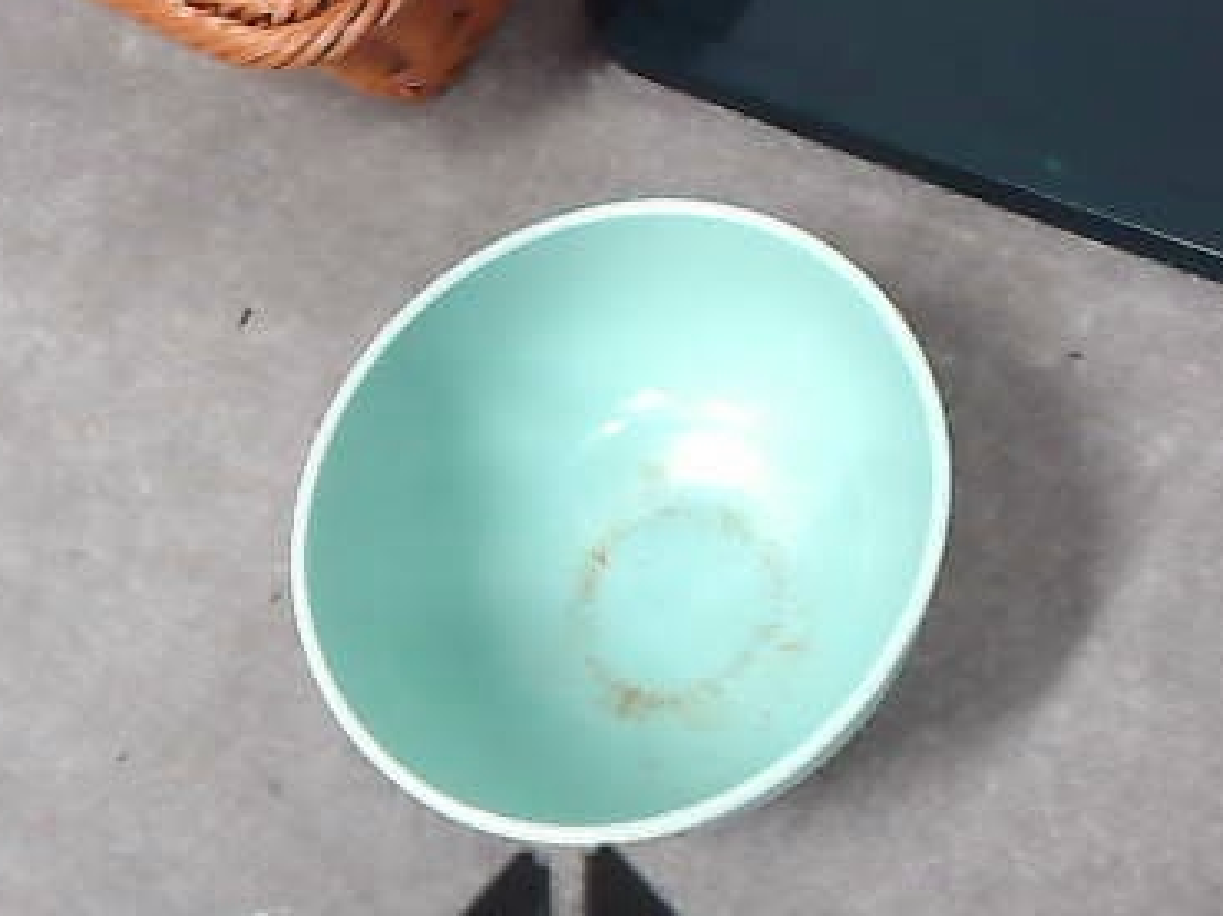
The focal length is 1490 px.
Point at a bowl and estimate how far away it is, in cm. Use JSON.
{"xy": [623, 520], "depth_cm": 31.8}
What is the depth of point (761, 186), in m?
0.336
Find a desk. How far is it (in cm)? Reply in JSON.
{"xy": [1194, 877], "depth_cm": 25.8}
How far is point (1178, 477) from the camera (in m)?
0.282
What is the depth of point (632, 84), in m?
0.358
